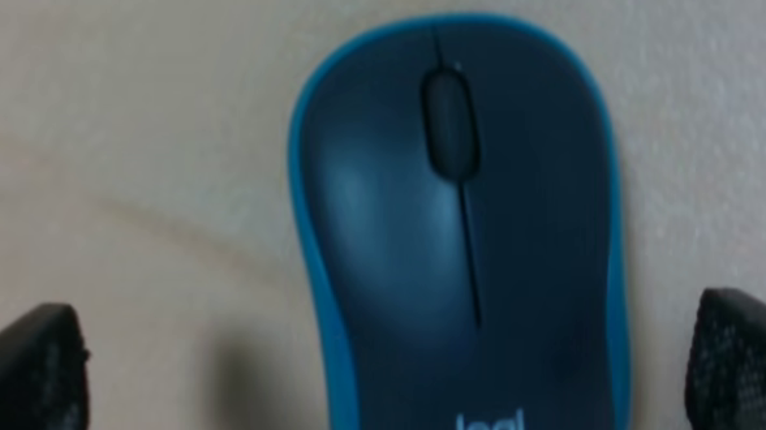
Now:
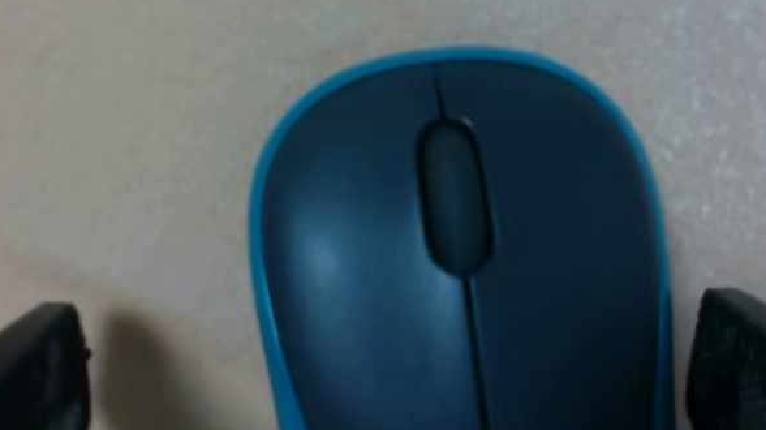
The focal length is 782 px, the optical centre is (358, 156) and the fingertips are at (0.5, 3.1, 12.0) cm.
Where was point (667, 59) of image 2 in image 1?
[620, 22]
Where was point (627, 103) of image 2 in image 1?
[589, 59]
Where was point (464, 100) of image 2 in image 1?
[457, 51]
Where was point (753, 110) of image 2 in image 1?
[691, 62]
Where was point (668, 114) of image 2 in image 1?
[622, 67]
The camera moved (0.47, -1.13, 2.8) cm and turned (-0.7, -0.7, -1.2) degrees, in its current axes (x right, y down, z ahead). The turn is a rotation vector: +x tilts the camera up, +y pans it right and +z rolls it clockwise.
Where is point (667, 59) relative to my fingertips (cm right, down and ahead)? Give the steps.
Same point in image 1: (620, 22)
Lens distortion: small
Without the rotation = (620, 22) rotated by (0.7, 0.7, 1.2) degrees = (634, 17)
Shift in y = 17 − 59 = -42 px
Pixels from centre = 17 − 156 = -139 px
Depth = (focal length × move down − pixels from centre × move ahead) / shift = (782 × (-1.13) − (-139) × 2.8) / (-42) = (-883.66 − (-389.2)) / (-42) = -494.46 / (-42) = 11.8 cm
Right of the camera = (x − centre x) × depth / focal length = (667 − 358) × 11.8 / 782 = 4.7 cm
Down from the camera = (y − centre y) × depth / focal length = (59 − 156) × 11.8 / 782 = -1.5 cm
From the fingertips = (right, down, depth) − fingertips = (4.7, -1.5, 11.8) − (0.5, 3.1, 12.0) = (4.2, -4.6, -0.2) cm
Between the fingers? no
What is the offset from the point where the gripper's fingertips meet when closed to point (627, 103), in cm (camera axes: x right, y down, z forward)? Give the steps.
Same point in image 1: (589, 59)
Lens distortion: small
Without the rotation = (589, 59) rotated by (0.7, 0.7, 1.2) degrees = (602, 54)
Shift in y = 54 − 103 = -49 px
Pixels from centre = 54 − 156 = -102 px
Depth = (focal length × move down − pixels from centre × move ahead) / shift = (782 × (-1.13) − (-102) × 2.8) / (-49) = (-883.66 − (-285.6)) / (-49) = -598.06 / (-49) = 12.2 cm
Right of the camera = (x − centre x) × depth / focal length = (627 − 358) × 12.2 / 782 = 4.2 cm
Down from the camera = (y − centre y) × depth / focal length = (103 − 156) × 12.2 / 782 = -0.8 cm
From the fingertips = (right, down, depth) − fingertips = (4.2, -0.8, 12.2) − (0.5, 3.1, 12.0) = (3.7, -3.9, 0.2) cm
Between the fingers? no
